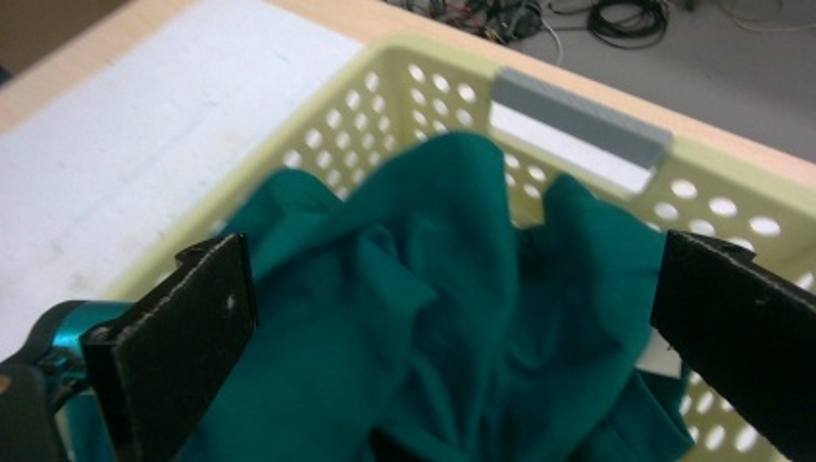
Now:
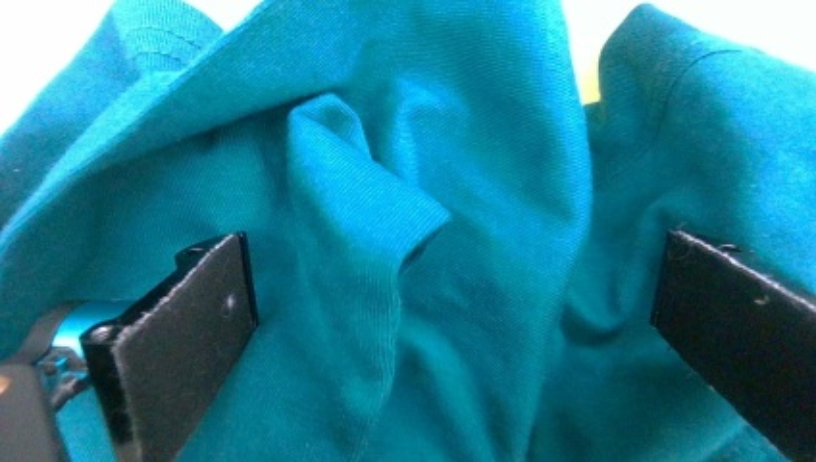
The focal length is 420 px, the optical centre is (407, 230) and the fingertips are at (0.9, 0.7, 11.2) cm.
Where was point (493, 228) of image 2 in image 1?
[464, 302]
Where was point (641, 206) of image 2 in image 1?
[560, 291]
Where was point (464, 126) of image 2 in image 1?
[451, 242]
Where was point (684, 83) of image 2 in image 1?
[575, 225]
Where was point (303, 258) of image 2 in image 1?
[361, 313]
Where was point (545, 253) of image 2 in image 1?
[491, 318]
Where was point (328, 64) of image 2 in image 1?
[378, 207]
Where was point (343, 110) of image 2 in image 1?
[384, 233]
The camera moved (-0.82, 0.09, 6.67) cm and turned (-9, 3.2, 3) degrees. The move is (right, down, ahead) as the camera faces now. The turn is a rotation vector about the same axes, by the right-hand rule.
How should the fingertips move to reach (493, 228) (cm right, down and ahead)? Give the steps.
In image 1: (464, 302)
Lens distortion: small
Corrected for the turn = (464, 302) rotated by (9, -3.2, -3) degrees = (442, 233)
Parallax in x = 442 - 493 = -51 px
Pixels from centre = 442 - 407 = 35 px
Depth = (focal length * move right - pixels from centre * move ahead) / parallax = (420 * (-0.82) - 35 * 6.67) / (-51) = (-344.4 - 233.45) / (-51) = -577.85 / (-51) = 11.3 cm
Right of the camera = (x - centre x) * depth / focal length = (493 - 407) * 11.3 / 420 = 2.3 cm
Down from the camera = (y - centre y) * depth / focal length = (228 - 230) * 11.3 / 420 = -0.1 cm
Offset = (right, down, depth) - fingertips = (2.3, -0.1, 11.3) - (0.9, 0.7, 11.2) = (1.4, -0.8, 0.1) cm
Is that point where the fingertips would close? yes
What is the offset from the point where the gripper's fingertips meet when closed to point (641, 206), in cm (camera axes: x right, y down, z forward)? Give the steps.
In image 1: (560, 291)
Lens distortion: small
Corrected for the turn = (560, 291) rotated by (9, -3.2, -3) degrees = (534, 217)
Parallax in x = 534 - 641 = -107 px
Pixels from centre = 534 - 407 = 127 px
Depth = (focal length * move right - pixels from centre * move ahead) / parallax = (420 * (-0.82) - 127 * 6.67) / (-107) = (-344.4 - 847.09) / (-107) = -1191.49 / (-107) = 11.1 cm
Right of the camera = (x - centre x) * depth / focal length = (641 - 407) * 11.1 / 420 = 6.2 cm
Down from the camera = (y - centre y) * depth / focal length = (206 - 230) * 11.1 / 420 = -0.6 cm
Offset = (right, down, depth) - fingertips = (6.2, -0.6, 11.1) - (0.9, 0.7, 11.2) = (5.3, -1.3, -0.1) cm
Is that point where the fingertips would close? no
